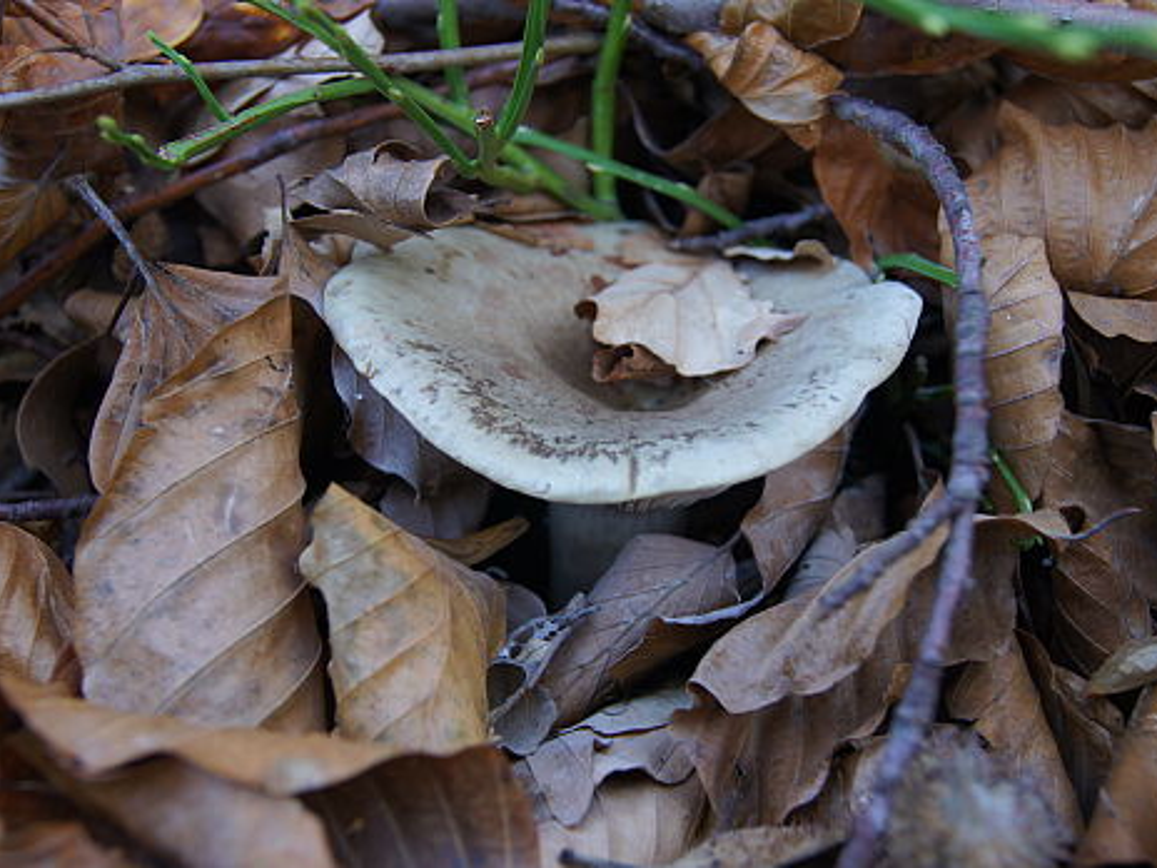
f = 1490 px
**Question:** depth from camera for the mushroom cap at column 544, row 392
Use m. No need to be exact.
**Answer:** The camera is separated from the mushroom cap at column 544, row 392 by 0.24 m.

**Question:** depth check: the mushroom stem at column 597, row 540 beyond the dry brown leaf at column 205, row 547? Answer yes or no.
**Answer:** yes

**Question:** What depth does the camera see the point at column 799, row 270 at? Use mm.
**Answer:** The camera is separated from the point at column 799, row 270 by 272 mm.

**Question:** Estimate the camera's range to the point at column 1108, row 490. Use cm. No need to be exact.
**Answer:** From the viewpoint of this photo, the point at column 1108, row 490 is 25 cm away.

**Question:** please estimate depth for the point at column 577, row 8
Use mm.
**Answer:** The z-distance from the camera to the point at column 577, row 8 is 282 mm.

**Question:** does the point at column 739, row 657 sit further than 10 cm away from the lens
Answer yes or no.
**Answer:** yes

